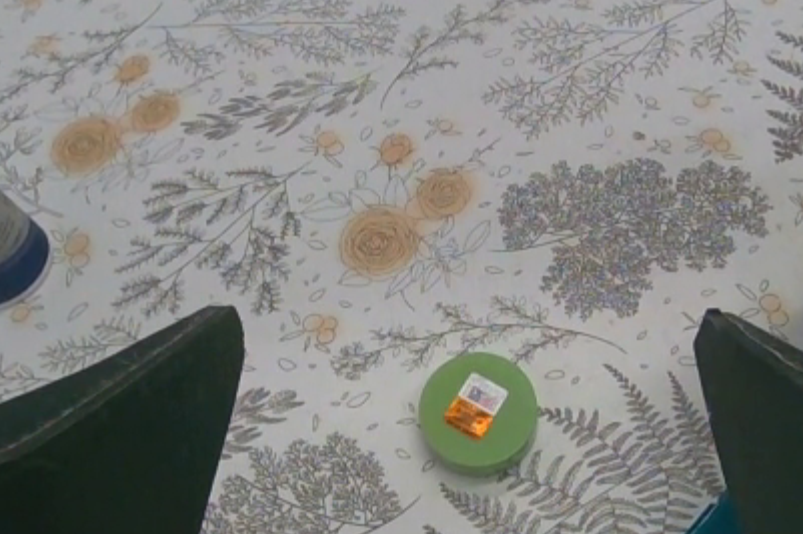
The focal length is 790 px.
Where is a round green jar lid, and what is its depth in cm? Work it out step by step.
Location: (507, 439)
Endpoints: (478, 353), (478, 475)
Size in the image = 475 - 353 = 122 px
True size: about 5.1 cm
Depth = focal length * true size / size in the image = 790 * 5.1 / 122 = 33.0 cm
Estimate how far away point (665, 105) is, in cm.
41.7
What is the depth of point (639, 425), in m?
0.333
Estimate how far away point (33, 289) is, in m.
0.387
